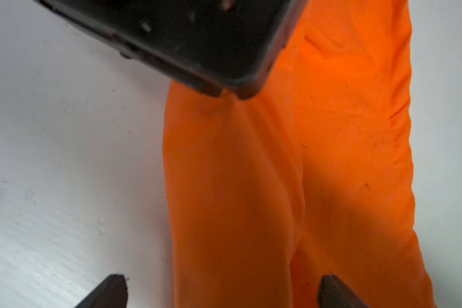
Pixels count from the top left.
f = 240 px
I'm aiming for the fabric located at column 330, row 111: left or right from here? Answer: Right.
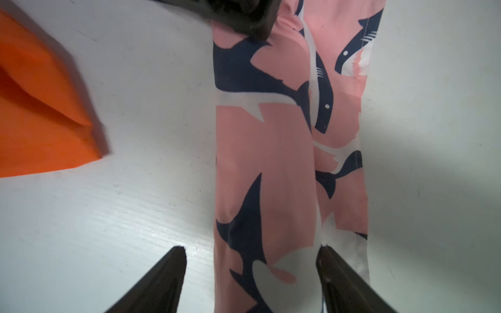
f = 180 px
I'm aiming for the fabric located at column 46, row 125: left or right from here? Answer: Left.
